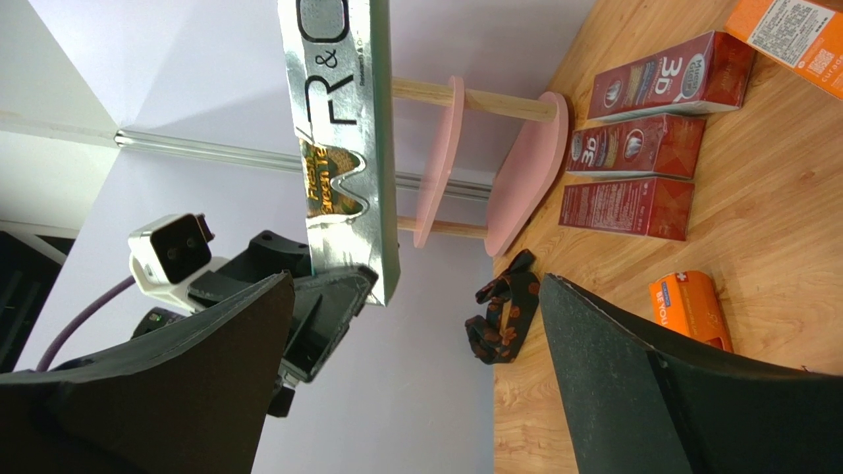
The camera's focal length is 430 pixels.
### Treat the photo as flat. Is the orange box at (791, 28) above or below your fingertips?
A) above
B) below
A

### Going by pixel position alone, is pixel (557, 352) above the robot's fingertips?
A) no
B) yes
A

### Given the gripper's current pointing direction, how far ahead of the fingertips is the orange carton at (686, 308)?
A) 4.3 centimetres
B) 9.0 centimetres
B

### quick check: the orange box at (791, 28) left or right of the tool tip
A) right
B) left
A

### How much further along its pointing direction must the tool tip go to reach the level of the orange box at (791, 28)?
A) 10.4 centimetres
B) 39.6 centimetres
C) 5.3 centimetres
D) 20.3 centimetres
D

